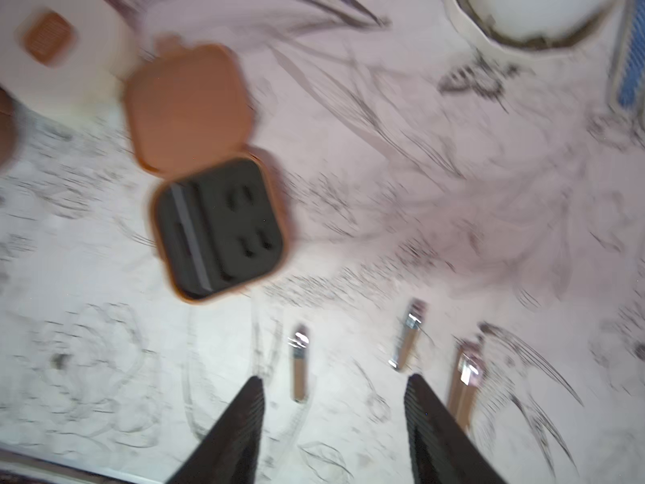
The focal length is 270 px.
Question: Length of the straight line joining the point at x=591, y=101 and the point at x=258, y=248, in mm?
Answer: 336mm

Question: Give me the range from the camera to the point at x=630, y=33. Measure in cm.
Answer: 24.3cm

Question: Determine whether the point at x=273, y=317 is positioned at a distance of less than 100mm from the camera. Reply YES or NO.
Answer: NO

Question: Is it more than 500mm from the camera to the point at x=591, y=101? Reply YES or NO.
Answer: NO

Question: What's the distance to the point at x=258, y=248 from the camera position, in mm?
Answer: 238mm

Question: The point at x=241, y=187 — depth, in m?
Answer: 0.241m

